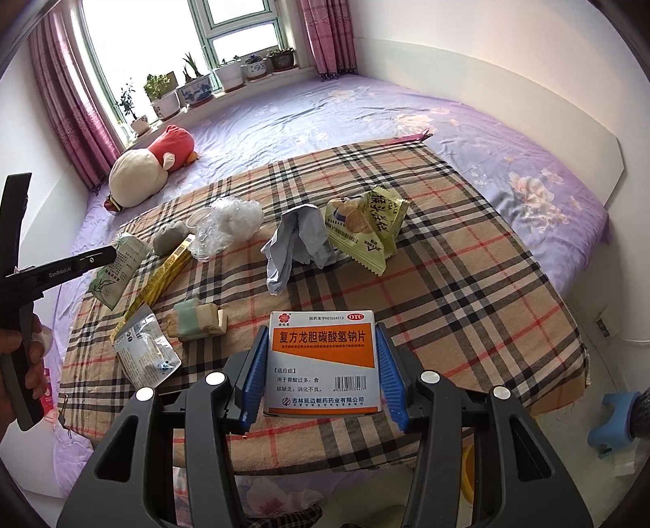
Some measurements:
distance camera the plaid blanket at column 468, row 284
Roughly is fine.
17 cm
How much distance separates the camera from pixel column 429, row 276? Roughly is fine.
18 cm
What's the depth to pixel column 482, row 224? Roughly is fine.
20 cm
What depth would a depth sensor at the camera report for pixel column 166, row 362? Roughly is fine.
16 cm
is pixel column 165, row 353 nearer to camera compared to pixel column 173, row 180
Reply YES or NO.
YES
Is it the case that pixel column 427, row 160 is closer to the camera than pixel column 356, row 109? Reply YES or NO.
YES
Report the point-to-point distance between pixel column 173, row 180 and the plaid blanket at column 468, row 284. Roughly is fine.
120 cm
